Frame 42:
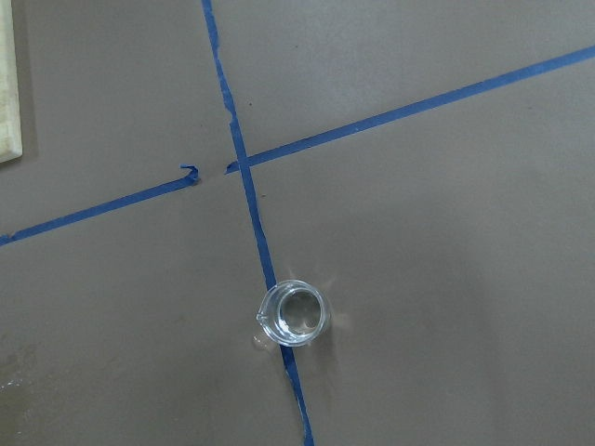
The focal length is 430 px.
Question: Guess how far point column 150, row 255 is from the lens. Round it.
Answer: 42 centimetres

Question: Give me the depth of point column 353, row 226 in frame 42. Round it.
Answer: 39 centimetres

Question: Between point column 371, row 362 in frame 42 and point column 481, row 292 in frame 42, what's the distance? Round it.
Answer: 11 centimetres

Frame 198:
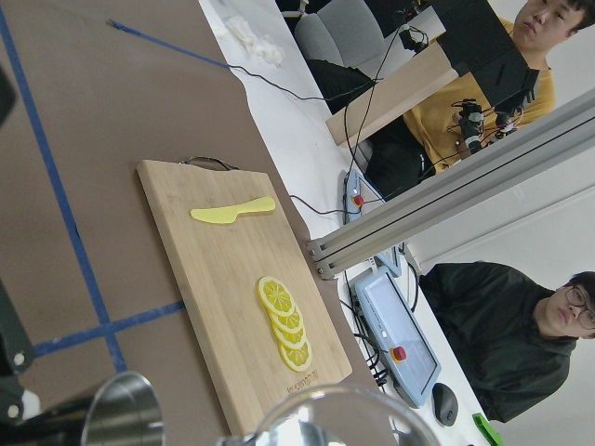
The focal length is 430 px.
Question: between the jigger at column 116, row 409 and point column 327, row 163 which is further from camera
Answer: point column 327, row 163

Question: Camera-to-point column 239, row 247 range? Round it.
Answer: 55 centimetres

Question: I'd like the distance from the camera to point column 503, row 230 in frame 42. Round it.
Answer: 37 centimetres

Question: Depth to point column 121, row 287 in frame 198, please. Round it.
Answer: 41 centimetres

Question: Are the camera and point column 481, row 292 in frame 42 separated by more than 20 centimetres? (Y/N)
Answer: Y

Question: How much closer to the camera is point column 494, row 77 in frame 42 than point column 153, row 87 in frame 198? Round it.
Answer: 21 centimetres

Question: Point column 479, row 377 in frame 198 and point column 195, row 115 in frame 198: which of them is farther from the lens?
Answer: point column 479, row 377 in frame 198

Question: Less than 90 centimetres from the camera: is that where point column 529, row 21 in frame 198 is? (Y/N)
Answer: N

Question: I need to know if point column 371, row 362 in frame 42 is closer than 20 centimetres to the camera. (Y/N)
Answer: N

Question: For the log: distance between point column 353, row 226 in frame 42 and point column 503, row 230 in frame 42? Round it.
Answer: 13 centimetres

